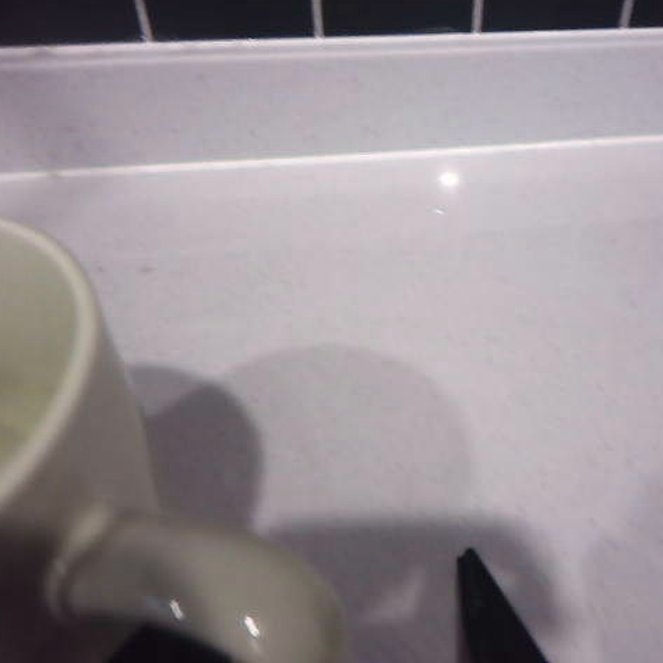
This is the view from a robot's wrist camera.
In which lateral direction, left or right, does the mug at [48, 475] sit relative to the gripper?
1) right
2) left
2)

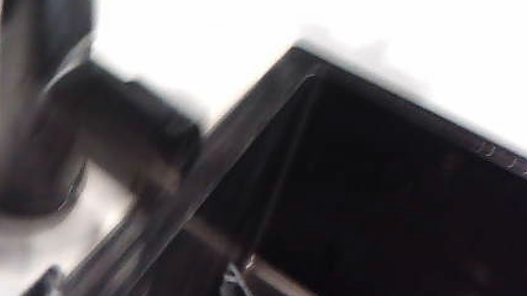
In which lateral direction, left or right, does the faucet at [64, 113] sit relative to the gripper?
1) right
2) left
2)

